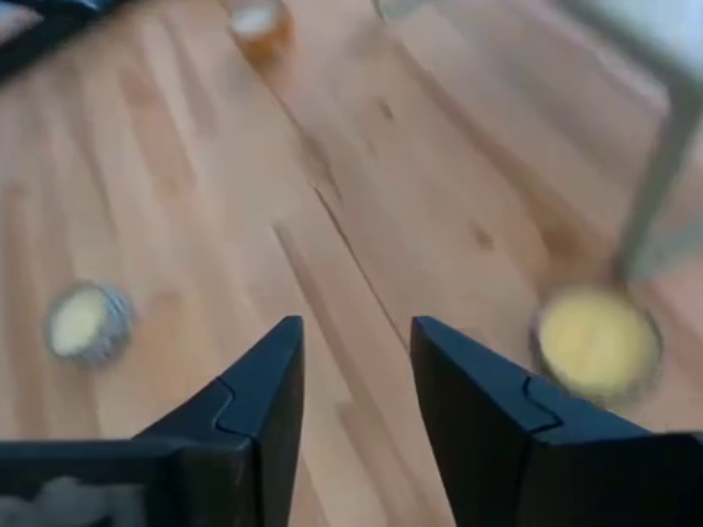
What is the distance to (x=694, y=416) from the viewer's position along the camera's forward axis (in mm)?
255

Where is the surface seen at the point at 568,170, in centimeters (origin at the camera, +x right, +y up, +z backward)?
(14.7, 6.3, -33.2)

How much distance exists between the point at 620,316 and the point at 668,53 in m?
0.158

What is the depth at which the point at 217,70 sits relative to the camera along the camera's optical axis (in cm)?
47.8

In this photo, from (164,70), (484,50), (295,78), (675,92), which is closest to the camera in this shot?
(675,92)

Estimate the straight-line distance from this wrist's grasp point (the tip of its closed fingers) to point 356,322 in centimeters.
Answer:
21.4

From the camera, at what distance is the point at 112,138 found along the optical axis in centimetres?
47.5

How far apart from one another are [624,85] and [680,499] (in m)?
0.383

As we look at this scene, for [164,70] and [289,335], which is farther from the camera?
[164,70]

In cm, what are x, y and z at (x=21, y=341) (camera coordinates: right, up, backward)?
(-28.1, -6.7, -38.8)

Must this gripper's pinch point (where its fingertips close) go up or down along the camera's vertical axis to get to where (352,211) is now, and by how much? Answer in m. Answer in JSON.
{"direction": "up", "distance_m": 0.057}

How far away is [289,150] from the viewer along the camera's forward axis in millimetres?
405

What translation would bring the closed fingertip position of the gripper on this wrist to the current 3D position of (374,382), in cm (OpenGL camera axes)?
(1.0, -5.7, -19.3)

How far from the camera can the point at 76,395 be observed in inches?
13.82

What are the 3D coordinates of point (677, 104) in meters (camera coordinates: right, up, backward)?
(0.121, 0.059, -0.183)

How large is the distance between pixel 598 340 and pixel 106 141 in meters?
0.471

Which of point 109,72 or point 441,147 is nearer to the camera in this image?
point 441,147

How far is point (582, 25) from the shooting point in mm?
201

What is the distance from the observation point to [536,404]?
0.220 ft

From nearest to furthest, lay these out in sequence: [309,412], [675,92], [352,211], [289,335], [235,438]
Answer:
[235,438] < [289,335] < [675,92] < [309,412] < [352,211]

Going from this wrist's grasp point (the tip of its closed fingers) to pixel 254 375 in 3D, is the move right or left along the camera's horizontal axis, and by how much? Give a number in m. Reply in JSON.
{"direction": "left", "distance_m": 0.019}

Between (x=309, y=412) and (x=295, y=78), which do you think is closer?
(x=309, y=412)

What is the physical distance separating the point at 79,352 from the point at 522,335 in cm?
30.7

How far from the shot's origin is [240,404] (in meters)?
0.066

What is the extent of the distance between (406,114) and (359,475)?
271 millimetres

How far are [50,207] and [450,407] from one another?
493mm

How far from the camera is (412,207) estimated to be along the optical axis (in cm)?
35.0
